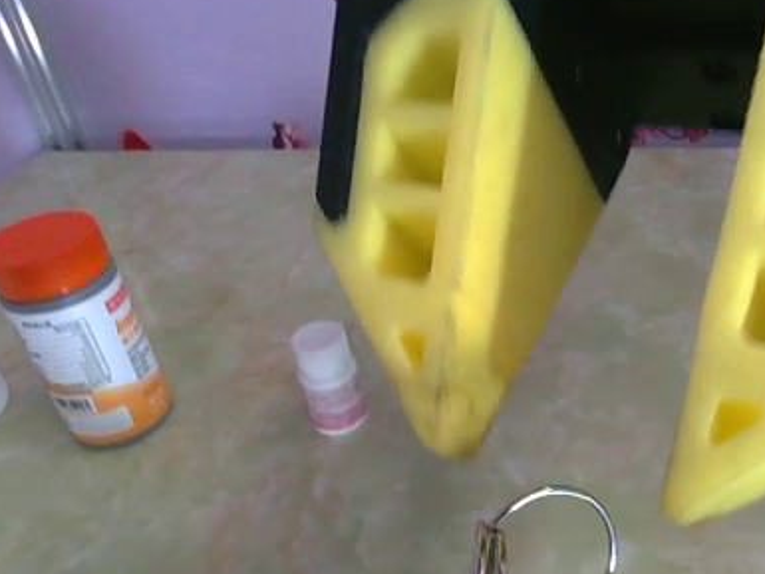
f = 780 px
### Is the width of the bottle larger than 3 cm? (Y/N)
Y

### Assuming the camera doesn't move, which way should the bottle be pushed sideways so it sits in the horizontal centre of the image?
right

